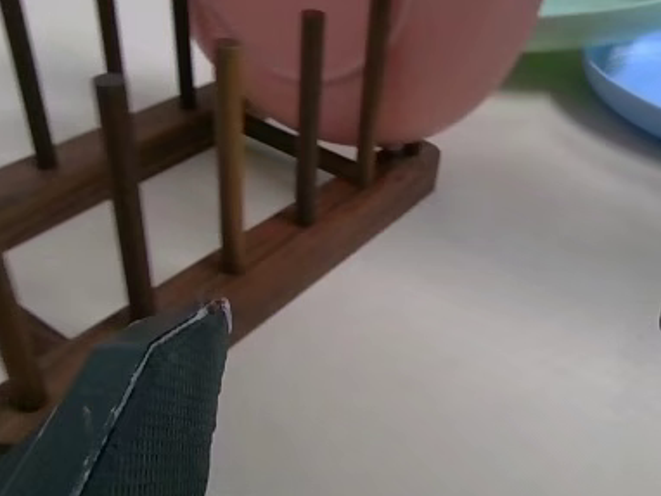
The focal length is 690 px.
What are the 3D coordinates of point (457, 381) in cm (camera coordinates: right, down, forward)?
(4.2, 4.3, 21.9)

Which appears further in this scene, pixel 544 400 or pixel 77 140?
pixel 77 140

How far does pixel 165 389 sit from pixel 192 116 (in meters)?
0.243

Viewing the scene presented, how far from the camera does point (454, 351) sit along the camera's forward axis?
23.1 cm

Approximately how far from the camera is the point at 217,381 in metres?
0.101

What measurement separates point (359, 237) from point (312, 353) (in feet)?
0.196

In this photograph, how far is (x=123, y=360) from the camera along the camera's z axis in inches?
3.01

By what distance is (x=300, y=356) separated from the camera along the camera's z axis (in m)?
0.225

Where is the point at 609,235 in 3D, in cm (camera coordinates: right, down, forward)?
(12.3, -0.5, 29.1)

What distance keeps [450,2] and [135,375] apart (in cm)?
19.3

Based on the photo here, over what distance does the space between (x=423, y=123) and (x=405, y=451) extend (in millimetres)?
129

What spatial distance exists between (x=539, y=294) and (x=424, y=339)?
0.055m

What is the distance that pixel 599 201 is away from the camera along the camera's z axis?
311mm

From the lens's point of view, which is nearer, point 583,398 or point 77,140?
point 583,398

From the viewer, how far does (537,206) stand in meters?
0.306

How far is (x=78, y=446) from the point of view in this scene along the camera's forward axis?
65 mm

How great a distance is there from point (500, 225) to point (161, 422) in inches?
9.30

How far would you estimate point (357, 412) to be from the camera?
207mm

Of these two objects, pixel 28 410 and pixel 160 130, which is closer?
pixel 28 410

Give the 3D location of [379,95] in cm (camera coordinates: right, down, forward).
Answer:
(1.8, -5.5, 24.7)

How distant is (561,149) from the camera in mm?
347
